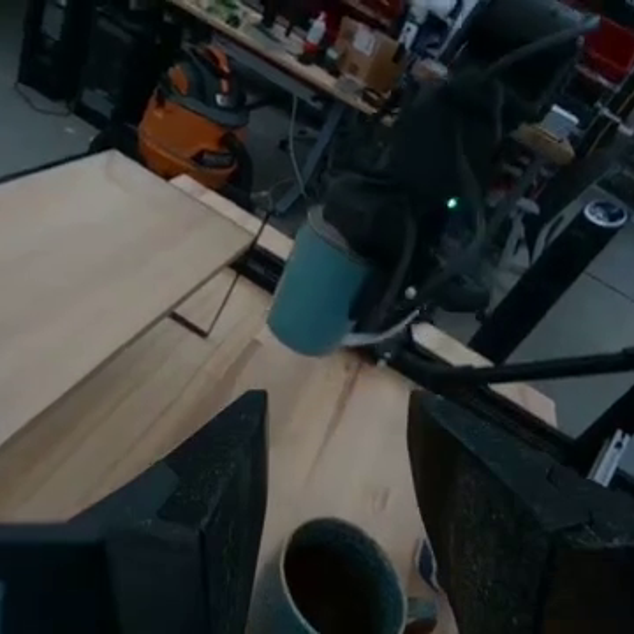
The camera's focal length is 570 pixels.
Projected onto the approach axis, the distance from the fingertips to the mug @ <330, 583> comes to 25.9 centimetres.
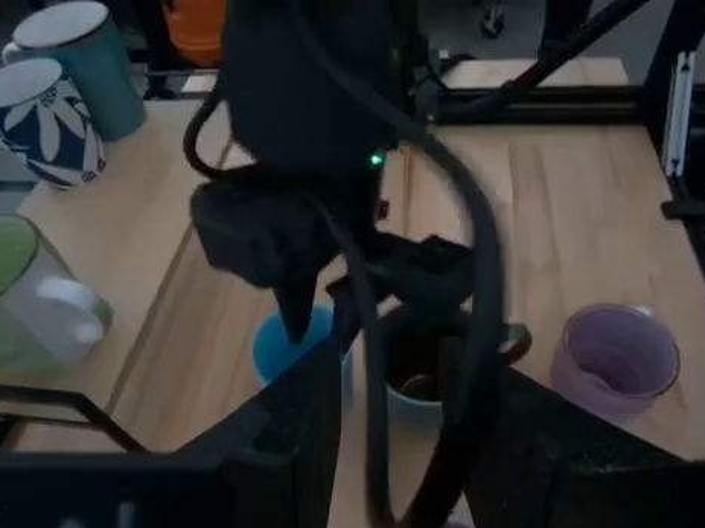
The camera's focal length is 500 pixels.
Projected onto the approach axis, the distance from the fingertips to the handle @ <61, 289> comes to 18.9 centimetres.
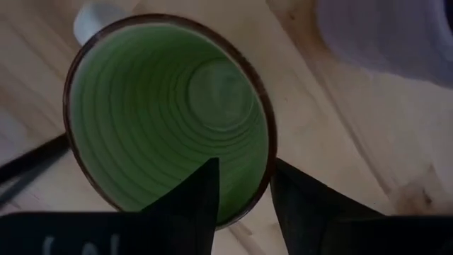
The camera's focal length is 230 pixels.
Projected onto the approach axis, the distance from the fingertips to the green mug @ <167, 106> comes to 5.2 centimetres.
